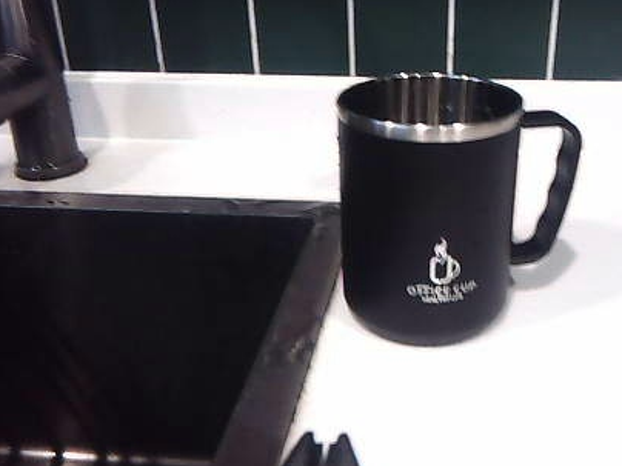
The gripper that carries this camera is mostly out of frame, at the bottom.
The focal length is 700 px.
Input: what's the forward distance to the black mug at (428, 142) from the fingertips along the approach axis
(in m) Format: JSON
Output: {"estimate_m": 0.189}
Input: Is the handle at (538, 245) less than 0.54 meters away from the gripper tips or not? Format: JSON
Output: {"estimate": true}
Input: what sideways move puts the gripper in line with the black mug? (in m) Format: JSON Use signs: + is right.
Output: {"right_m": 0.017}
